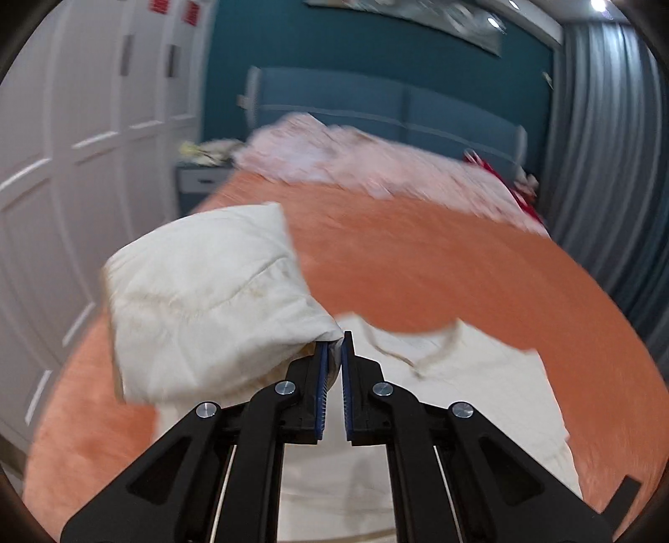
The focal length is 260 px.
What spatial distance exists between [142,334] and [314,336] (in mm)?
96

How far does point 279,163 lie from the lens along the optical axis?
3.465 feet

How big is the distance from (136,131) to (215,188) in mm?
629

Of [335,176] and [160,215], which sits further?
[160,215]

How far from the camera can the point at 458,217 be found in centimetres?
101.3

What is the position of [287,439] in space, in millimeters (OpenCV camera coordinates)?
(-13, 48, 60)

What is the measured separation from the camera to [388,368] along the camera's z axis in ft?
1.130

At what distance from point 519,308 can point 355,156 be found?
91.5 cm

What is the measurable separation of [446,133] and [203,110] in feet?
5.409

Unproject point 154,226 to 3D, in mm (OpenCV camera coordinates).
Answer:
(-1051, -256, 1217)

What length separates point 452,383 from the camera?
1.068 ft

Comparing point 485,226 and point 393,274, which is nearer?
point 393,274

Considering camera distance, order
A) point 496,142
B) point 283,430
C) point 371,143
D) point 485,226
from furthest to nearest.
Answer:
point 496,142
point 371,143
point 485,226
point 283,430

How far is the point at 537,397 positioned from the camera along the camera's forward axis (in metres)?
0.279

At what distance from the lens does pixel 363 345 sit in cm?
36.8

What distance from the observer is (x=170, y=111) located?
3.491ft

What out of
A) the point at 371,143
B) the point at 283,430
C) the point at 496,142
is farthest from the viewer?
the point at 496,142

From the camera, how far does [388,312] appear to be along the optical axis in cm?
47.1

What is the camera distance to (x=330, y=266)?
57.0cm

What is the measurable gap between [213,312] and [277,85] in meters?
1.599

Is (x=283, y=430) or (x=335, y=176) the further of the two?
(x=335, y=176)

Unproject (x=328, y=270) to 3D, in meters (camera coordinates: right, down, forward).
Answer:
(-0.015, 0.000, 0.558)

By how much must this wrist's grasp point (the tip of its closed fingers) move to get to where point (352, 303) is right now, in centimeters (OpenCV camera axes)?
(3.2, 2.6, 35.0)

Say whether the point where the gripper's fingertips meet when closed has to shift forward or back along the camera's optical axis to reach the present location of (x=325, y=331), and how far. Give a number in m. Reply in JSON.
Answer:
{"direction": "back", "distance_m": 0.031}

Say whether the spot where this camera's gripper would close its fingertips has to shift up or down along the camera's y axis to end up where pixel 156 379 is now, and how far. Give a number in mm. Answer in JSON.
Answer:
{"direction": "down", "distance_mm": 21}

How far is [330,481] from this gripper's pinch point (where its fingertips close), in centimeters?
20.1

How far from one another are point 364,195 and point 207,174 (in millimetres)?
974
